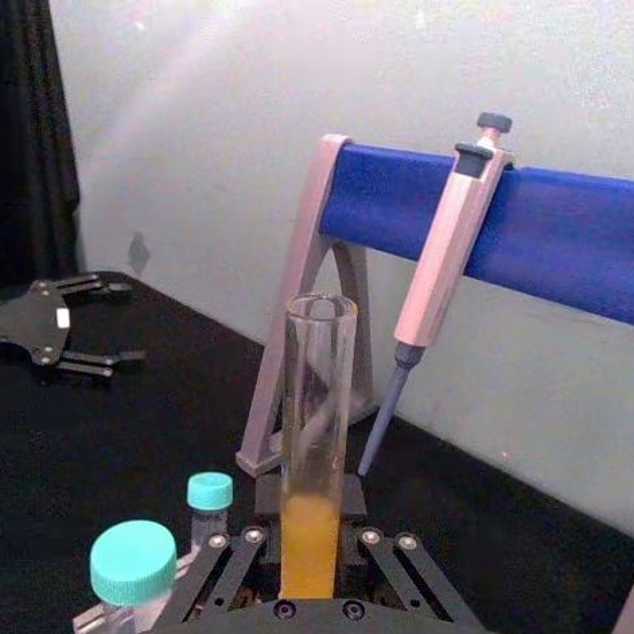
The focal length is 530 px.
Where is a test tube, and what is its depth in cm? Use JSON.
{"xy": [333, 330], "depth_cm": 11.2}
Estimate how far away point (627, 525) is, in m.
0.403
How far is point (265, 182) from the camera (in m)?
0.604
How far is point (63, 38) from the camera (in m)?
0.858
